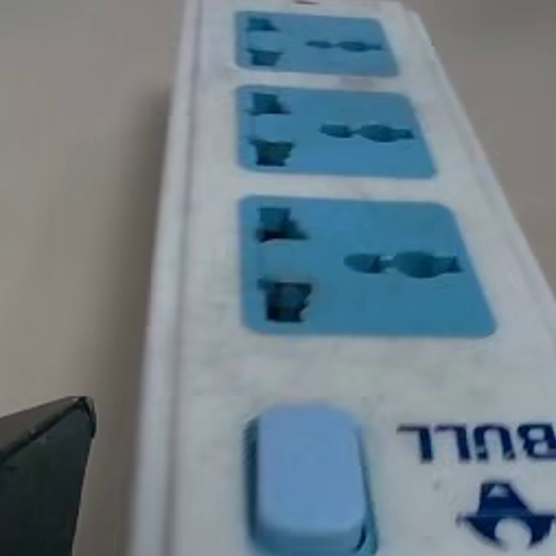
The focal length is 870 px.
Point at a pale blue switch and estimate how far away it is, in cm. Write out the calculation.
Pixel: (314, 513)
Edge pixels: (252, 482), (366, 482)
Size in pixels = 366 - 252 = 114 px
True size ≈ 1.2 cm
Distance = focal length × true size / size in pixels = 870 × 1.2 / 114 = 9.2 cm
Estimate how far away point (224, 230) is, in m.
0.13
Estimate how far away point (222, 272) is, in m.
0.12
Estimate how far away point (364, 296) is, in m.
0.12
